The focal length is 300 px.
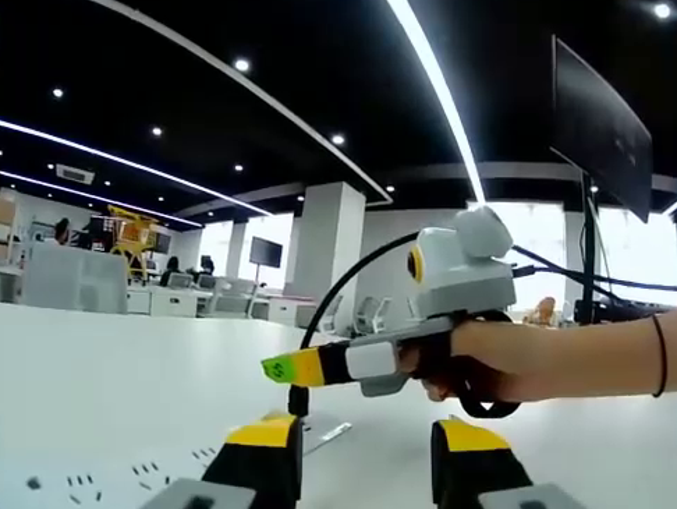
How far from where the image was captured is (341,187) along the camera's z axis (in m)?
4.47

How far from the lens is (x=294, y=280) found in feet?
14.85

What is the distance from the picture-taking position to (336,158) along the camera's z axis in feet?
13.46

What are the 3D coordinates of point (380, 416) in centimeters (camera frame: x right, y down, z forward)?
(3.9, 15.4, 24.8)

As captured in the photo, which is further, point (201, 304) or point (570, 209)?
point (570, 209)

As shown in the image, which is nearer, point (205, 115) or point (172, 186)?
point (205, 115)

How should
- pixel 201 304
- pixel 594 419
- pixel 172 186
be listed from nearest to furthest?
pixel 594 419 → pixel 201 304 → pixel 172 186

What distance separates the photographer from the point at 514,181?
3.85m

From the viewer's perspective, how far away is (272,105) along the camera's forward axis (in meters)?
2.77

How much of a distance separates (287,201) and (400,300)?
9.592 ft

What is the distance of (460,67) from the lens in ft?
6.79

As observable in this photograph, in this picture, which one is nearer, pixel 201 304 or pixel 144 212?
pixel 201 304

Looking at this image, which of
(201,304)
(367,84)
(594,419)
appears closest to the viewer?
(594,419)

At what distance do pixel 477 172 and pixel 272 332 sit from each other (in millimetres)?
3374

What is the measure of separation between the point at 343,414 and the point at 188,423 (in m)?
0.14

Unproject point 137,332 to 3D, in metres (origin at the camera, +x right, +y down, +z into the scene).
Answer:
(-0.363, 0.129, 0.420)

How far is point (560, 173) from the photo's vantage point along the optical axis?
9.721ft

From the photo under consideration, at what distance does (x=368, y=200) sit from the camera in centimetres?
530.1

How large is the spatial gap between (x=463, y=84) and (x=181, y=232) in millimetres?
6846

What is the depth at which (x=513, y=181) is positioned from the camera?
12.808 feet

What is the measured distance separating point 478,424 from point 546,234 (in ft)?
15.77

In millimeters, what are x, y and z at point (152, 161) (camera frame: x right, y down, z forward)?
(-3362, -1729, 4325)

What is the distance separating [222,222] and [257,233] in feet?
3.09
